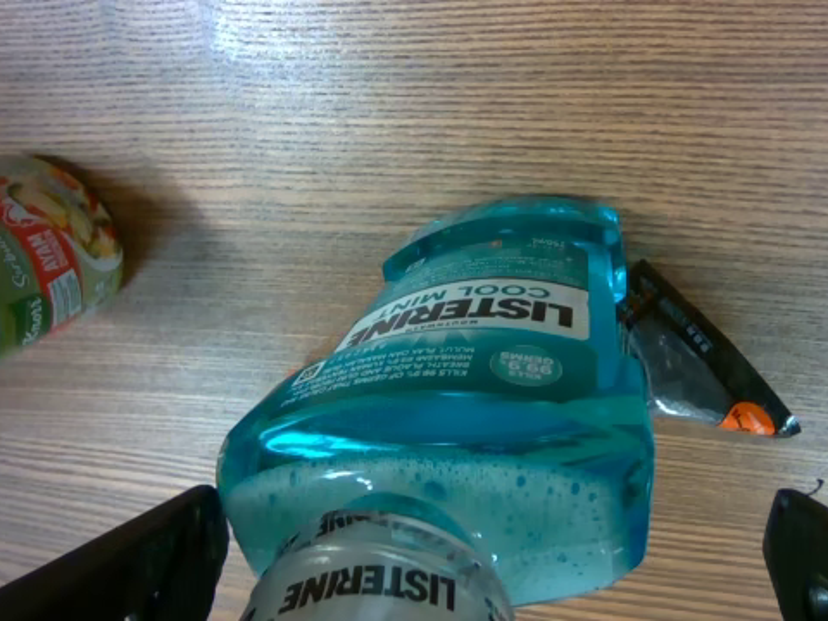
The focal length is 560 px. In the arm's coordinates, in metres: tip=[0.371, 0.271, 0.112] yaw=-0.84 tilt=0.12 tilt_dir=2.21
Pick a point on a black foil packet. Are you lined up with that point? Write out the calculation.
Black foil packet: pixel (706, 387)
Going straight down, the gripper lands at: (495, 514)
Error right in the image ≈ 0.056 m
Error up in the image ≈ -0.023 m (measured parallel to the ground, though from here the point appears above the landing spot)
Image right, in the arm's axes = (cos(yaw), sin(yaw)) = (cos(-0.84), sin(-0.84)) = (0.667, -0.745)
Image up, in the arm's axes = (-sin(yaw), cos(yaw)) = (0.745, 0.667)
Move = error right × image right + error up × image up = 0.056 × (0.667, -0.745) + (-0.023) × (0.745, 0.667) = (0.020, -0.057) m
New position = tip + move = (0.371, 0.271) + (0.020, -0.057) = (0.391, 0.214) m
Length of the move = √(0.020² + (-0.057)²) = 0.060 m
Lined up (within 0.02 m)? 0.060 ≥ 0.02, so no
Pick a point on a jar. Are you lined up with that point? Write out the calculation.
Jar: pixel (37, 250)
Going straight down, the gripper lands at: (495, 514)
Error right in the image ≈ -0.164 m
Error up in the image ≈ 0.014 m
Image right, in the arm's axes = (cos(yaw), sin(yaw)) = (cos(-0.84), sin(-0.84)) = (0.667, -0.745)
Image up, in the arm's axes = (-sin(yaw), cos(yaw)) = (0.745, 0.667)
Move = error right × image right + error up × image up = -0.164 × (0.667, -0.745) + 0.014 × (0.745, 0.667) = (-0.099, 0.132) m
New position = tip + move = (0.371, 0.271) + (-0.099, 0.132) = (0.272, 0.403) m
Length of the move = √((-0.099)² + 0.132²) = 0.165 m
Lined up (within 0.02 m)? 0.165 ≥ 0.02, so no
